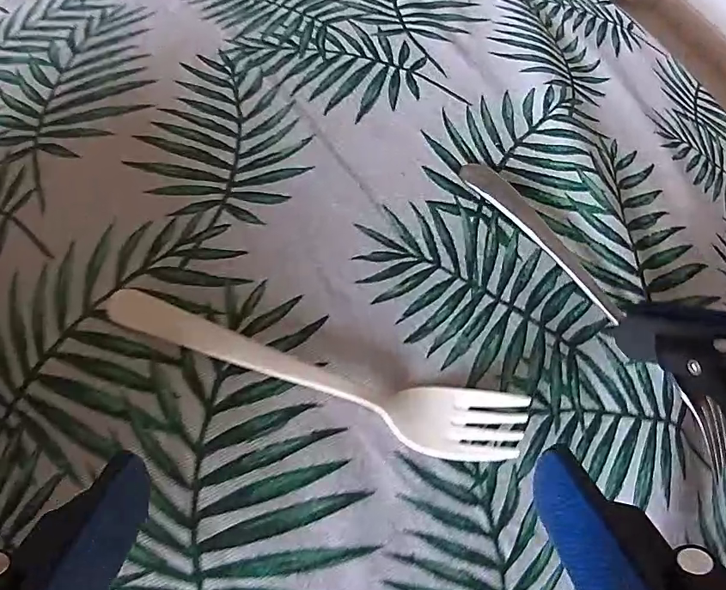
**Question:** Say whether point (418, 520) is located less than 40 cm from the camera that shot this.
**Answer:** yes

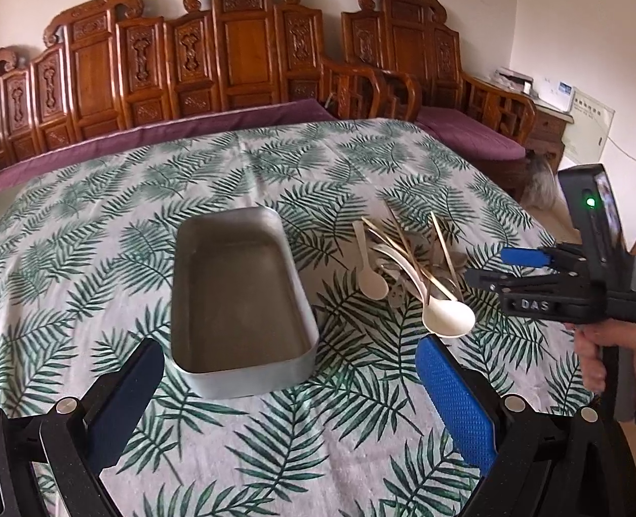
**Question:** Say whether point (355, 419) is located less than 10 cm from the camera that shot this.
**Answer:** no

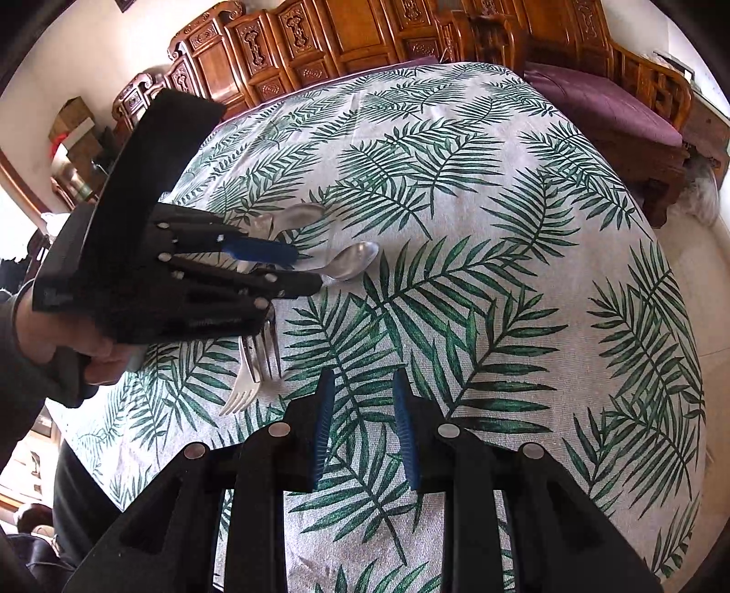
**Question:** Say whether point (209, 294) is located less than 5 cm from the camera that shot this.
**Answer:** no

